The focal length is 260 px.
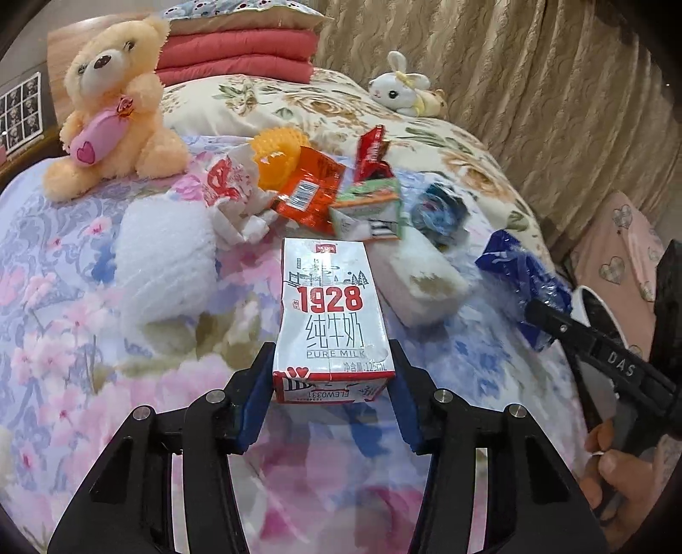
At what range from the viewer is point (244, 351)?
0.451 feet

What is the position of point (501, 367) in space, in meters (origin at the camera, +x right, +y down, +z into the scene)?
(0.136, 0.068, 0.165)

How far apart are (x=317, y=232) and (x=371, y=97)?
68.2cm

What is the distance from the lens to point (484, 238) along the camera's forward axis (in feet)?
0.944

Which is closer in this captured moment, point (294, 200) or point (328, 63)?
point (294, 200)

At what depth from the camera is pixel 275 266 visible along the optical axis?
0.186 meters

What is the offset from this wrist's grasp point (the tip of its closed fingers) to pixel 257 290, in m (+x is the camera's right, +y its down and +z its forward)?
(-0.046, -0.028, 0.038)

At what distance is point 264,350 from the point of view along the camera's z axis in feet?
0.345

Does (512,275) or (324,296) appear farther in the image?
(512,275)

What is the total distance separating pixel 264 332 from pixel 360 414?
2.81 inches

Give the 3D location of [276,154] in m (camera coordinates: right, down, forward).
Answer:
(-0.042, -0.103, 0.194)

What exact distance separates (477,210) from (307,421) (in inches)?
14.62

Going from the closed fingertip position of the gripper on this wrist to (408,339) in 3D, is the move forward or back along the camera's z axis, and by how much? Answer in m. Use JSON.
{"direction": "forward", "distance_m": 0.033}

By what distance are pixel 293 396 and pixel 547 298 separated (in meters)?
0.185

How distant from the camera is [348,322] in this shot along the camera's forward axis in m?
0.109

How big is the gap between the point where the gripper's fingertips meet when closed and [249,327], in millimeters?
50

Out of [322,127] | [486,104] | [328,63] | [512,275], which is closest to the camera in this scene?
[512,275]

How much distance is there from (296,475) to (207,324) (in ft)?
0.319

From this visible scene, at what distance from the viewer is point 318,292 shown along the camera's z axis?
11.9 centimetres

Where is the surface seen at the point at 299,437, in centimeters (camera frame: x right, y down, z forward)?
(-1.4, 7.7, 11.3)

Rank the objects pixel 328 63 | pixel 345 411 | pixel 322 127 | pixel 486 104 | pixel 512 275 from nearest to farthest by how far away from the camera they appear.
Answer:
pixel 345 411 → pixel 512 275 → pixel 322 127 → pixel 486 104 → pixel 328 63

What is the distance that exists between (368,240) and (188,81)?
2.433ft

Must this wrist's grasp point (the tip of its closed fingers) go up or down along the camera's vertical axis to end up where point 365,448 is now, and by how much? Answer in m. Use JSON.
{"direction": "down", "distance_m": 0.051}

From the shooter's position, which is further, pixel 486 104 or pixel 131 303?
pixel 486 104

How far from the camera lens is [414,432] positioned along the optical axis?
67 millimetres

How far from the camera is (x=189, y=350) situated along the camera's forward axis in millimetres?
128

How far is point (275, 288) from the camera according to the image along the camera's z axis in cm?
17.3
